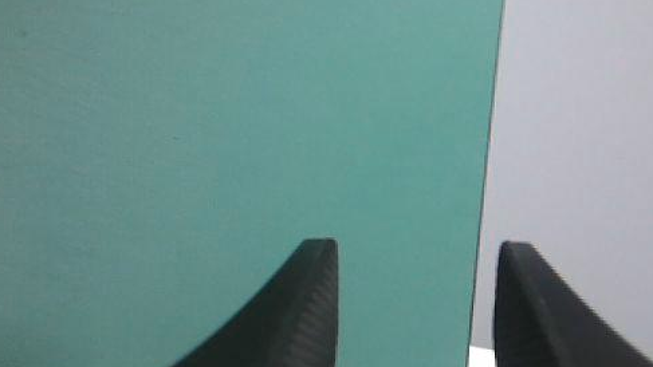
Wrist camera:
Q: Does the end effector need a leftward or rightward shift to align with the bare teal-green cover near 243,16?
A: left
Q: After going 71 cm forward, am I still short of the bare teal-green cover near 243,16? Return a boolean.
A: false
